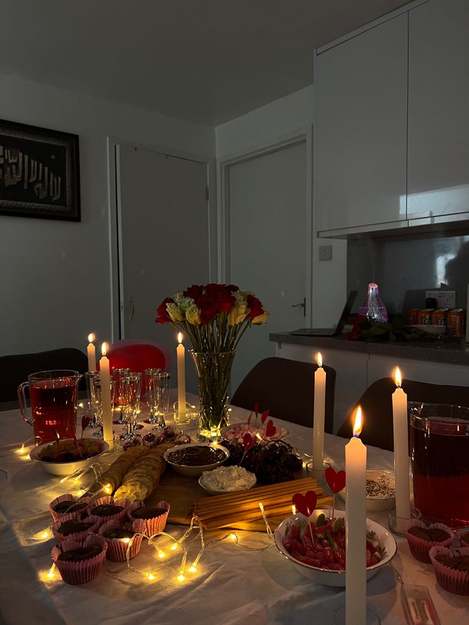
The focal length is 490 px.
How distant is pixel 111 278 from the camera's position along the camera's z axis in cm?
343

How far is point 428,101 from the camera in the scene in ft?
7.44

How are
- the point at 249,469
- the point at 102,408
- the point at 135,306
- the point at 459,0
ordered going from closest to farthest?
the point at 249,469, the point at 102,408, the point at 459,0, the point at 135,306

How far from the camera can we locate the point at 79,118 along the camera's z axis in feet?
10.7

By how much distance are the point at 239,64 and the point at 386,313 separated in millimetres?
1676

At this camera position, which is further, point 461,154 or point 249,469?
point 461,154

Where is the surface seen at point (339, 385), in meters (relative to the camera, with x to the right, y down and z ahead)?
(0.52, 0.36, 2.41)

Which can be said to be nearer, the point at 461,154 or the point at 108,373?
the point at 108,373

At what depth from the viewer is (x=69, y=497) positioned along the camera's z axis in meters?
0.76

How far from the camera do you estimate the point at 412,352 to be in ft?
6.91

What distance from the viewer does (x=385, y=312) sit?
2736mm

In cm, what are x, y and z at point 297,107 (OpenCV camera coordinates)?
(42, -137, 325)

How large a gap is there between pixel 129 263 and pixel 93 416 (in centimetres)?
224

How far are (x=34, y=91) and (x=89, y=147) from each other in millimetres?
458

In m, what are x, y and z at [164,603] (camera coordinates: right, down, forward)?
(-0.08, 0.34, 0.56)

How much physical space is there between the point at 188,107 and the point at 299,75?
0.90m

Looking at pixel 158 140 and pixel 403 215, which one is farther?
pixel 158 140

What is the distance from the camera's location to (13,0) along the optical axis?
219cm

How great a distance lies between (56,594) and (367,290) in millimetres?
2611

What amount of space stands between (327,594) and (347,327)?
89.1 inches

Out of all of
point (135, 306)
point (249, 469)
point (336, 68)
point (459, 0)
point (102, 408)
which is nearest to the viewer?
point (249, 469)

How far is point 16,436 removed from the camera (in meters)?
1.25

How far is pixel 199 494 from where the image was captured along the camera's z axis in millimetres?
835
